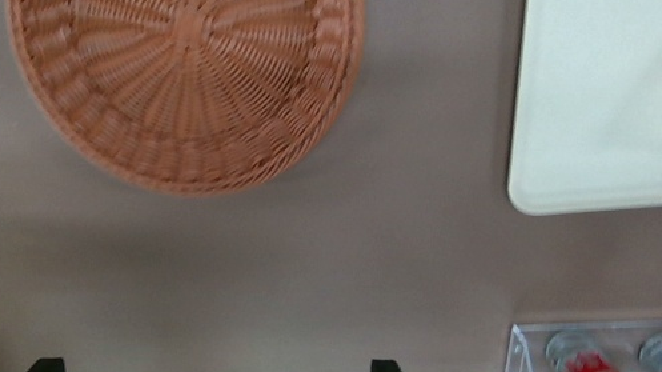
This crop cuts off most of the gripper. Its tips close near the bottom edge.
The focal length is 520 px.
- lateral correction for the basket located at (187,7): left
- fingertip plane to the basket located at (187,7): 0.323 meters
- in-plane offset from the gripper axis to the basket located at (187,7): left 0.051 meters and up 0.172 meters
